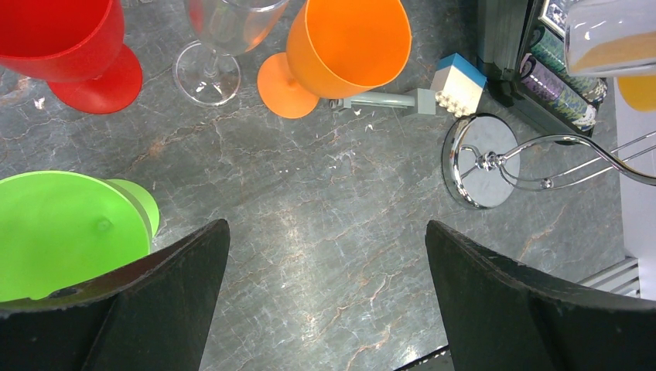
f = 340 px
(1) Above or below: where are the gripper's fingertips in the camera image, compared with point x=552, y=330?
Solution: above
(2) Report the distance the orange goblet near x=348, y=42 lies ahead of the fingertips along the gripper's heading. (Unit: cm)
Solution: about 20.3 cm
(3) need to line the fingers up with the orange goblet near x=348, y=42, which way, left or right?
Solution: right
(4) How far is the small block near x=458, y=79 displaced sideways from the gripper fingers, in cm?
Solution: 17.2 cm to the right
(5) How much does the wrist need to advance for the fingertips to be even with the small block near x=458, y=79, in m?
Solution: about 0.312 m
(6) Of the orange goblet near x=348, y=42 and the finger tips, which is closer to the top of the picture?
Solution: the orange goblet near x=348, y=42
